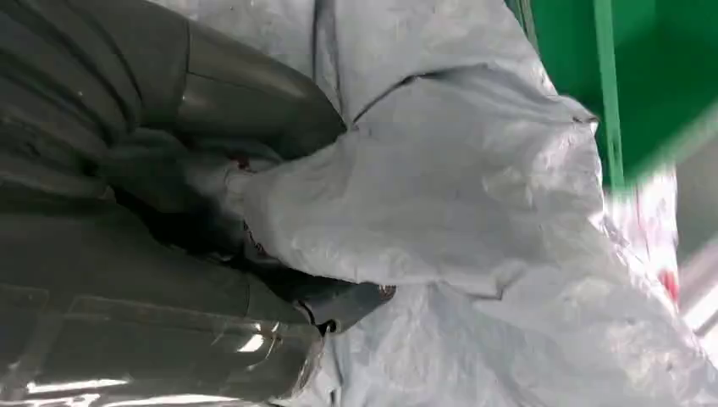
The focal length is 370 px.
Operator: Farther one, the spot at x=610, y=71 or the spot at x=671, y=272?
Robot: The spot at x=671, y=272
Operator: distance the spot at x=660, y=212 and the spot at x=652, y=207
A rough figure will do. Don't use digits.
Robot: Three centimetres
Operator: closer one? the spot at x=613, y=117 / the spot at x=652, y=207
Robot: The spot at x=613, y=117
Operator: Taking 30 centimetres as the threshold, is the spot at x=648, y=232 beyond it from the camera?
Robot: Yep
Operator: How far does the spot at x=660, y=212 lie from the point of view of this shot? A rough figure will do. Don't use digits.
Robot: Forty-nine centimetres
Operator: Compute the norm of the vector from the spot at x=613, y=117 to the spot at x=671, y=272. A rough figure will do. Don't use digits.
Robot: Thirty-four centimetres
